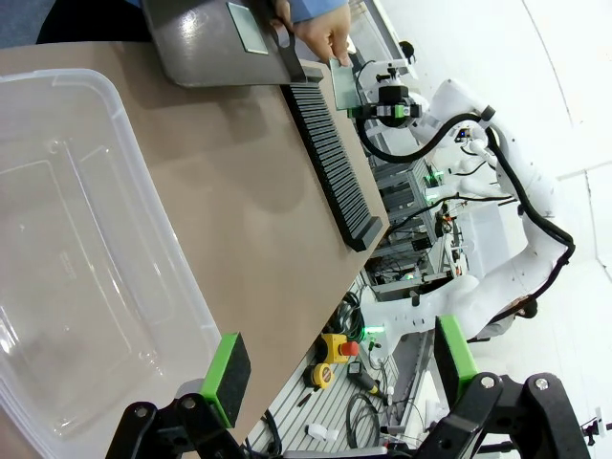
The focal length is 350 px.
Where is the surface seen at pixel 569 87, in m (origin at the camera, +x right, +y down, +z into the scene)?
(3.045, -1.700, 2.913)

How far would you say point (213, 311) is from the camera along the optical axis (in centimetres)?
45.5

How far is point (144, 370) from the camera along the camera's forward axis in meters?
0.343

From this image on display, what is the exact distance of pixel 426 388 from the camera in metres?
1.242

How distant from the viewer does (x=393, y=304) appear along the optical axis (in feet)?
3.438

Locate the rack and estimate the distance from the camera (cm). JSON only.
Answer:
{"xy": [330, 154], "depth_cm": 86.2}

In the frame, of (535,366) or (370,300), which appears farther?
(535,366)

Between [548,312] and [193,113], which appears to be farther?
[548,312]

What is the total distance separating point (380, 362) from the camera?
107.3 cm

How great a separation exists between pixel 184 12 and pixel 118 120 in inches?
11.51

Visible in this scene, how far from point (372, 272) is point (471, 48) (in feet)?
9.034

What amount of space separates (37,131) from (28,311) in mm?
190

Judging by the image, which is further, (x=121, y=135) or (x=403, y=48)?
(x=403, y=48)

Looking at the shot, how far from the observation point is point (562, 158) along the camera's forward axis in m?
3.294

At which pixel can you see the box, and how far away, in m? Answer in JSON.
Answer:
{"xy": [77, 249], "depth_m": 0.310}

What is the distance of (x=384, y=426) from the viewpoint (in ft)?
3.531

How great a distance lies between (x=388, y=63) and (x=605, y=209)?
4.475 meters

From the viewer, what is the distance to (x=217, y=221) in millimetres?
506

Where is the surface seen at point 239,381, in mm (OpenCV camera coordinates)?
(-25, 56, 122)
